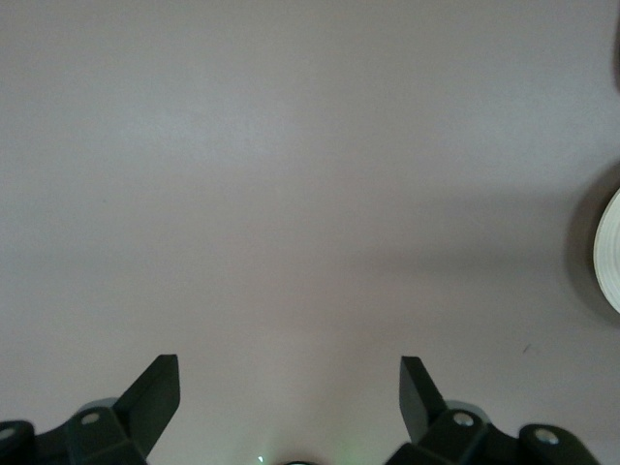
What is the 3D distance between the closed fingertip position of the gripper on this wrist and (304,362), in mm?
520

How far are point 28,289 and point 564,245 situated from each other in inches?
35.81

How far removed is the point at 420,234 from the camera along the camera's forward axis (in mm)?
602

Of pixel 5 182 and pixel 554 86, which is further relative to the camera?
pixel 5 182

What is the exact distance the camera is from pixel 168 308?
0.651 metres

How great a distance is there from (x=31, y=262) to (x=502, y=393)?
853mm

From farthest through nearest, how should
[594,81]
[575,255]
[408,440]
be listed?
[408,440], [575,255], [594,81]

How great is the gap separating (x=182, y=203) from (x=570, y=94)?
616 millimetres

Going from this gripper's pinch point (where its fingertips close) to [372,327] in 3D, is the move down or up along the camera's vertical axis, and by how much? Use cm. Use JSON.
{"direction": "down", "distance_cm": 9.3}

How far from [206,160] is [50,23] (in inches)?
12.08

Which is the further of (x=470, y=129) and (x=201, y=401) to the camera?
(x=201, y=401)

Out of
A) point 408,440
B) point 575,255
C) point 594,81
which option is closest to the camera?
point 594,81

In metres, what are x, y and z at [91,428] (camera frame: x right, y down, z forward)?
(-0.060, 0.052, 0.100)

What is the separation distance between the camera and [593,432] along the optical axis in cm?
65.9

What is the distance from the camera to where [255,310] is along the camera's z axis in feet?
2.110

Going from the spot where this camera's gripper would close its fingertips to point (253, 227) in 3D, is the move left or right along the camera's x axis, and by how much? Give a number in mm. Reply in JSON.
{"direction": "left", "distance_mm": 87}

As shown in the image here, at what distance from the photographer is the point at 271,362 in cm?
66.2

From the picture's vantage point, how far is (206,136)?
58.8 centimetres

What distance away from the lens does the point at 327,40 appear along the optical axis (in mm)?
550

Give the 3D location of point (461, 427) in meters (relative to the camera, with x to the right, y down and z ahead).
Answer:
(0.040, 0.052, 0.101)

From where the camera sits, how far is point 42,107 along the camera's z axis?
0.591 metres

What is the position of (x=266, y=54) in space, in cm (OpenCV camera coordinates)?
(-6.9, -27.2, 55.9)

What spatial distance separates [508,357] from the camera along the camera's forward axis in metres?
0.639

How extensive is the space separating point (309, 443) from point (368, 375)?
6.97 inches

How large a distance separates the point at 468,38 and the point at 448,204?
0.800 ft

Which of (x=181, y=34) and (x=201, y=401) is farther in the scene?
(x=201, y=401)

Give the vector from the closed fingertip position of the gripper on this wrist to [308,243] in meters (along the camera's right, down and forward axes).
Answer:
(0.003, -0.051, 0.450)
